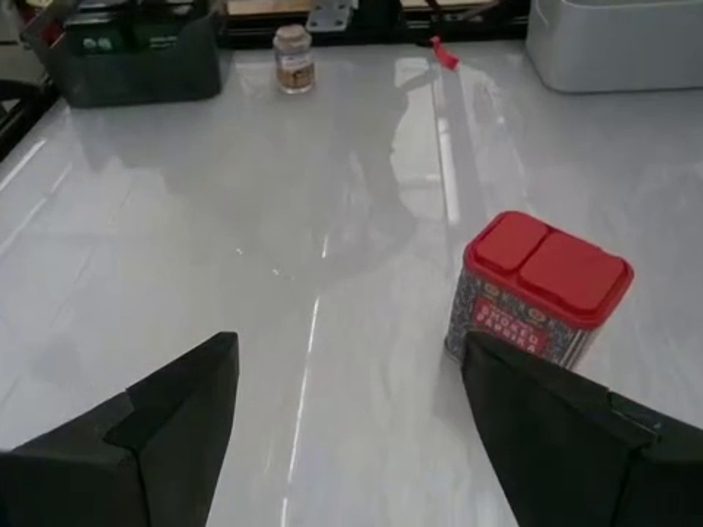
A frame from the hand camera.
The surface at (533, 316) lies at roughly 0.22 m from the camera.
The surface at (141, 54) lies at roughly 0.46 m from the camera.
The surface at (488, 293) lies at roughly 0.23 m from the camera.
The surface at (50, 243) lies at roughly 0.36 m from the camera.
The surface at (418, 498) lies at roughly 0.23 m from the camera.
